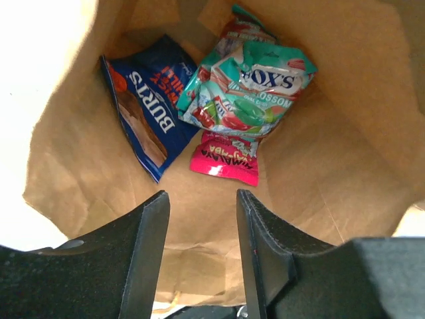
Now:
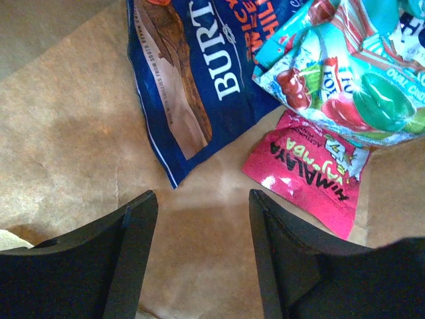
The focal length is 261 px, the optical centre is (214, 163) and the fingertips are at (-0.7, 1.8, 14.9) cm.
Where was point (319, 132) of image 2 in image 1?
[226, 138]
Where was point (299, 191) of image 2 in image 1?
[225, 170]
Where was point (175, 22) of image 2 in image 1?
[132, 97]
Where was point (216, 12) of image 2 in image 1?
[149, 88]
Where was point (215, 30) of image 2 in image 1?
[152, 96]
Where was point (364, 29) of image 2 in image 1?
[226, 80]
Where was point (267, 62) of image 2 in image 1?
[184, 107]
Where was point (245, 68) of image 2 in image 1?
[173, 113]
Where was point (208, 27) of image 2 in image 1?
[148, 96]
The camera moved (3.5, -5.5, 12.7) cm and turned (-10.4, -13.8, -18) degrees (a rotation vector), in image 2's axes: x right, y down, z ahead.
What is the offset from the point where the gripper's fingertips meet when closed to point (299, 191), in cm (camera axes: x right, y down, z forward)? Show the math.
Same point in image 1: (225, 170)
Lens distortion: small
Corrected for the turn = (225, 170) rotated by (10.4, 13.8, 18) degrees = (294, 136)
Disparity in y = 136 − 191 = -55 px
Pixels from centre = 136 − 163 = -27 px
Depth = (focal length × move down − pixels from centre × move ahead) / disparity = (261 × (-5.5) − (-27) × 12.7) / (-55) = (-1435.5 − (-342.9)) / (-55) = -1092.6 / (-55) = 19.9 cm
Right of the camera = (x − centre x) × depth / focal length = (299 − 214) × 19.9 / 261 = 6.5 cm
Down from the camera = (y − centre y) × depth / focal length = (191 − 163) × 19.9 / 261 = 2.1 cm
From the fingertips = (right, down, depth) − fingertips = (6.5, 2.1, 19.9) − (-0.7, 1.8, 14.9) = (7.2, 0.3, 5.0) cm
Is that point where the fingertips would close? no
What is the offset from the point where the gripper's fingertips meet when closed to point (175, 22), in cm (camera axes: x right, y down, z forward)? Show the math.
Same point in image 1: (132, 97)
Lens distortion: small
Corrected for the turn = (132, 97) rotated by (10.4, 13.8, 18) degrees = (226, 34)
Disparity in x = 226 − 175 = 51 px
Pixels from centre = 226 − 214 = 12 px
Depth = (focal length × move right − pixels from centre × move ahead) / disparity = (261 × 3.5 − 12 × 12.7) / 51 = (913.5 − 152.4) / 51 = 761.1 / 51 = 14.9 cm
Right of the camera = (x − centre x) × depth / focal length = (175 − 214) × 14.9 / 261 = -2.2 cm
Down from the camera = (y − centre y) × depth / focal length = (22 − 163) × 14.9 / 261 = -8.0 cm
From the fingertips = (right, down, depth) − fingertips = (-2.2, -8.0, 14.9) − (-0.7, 1.8, 14.9) = (-1.5, -9.8, 0.0) cm
Is that point where the fingertips would close? no
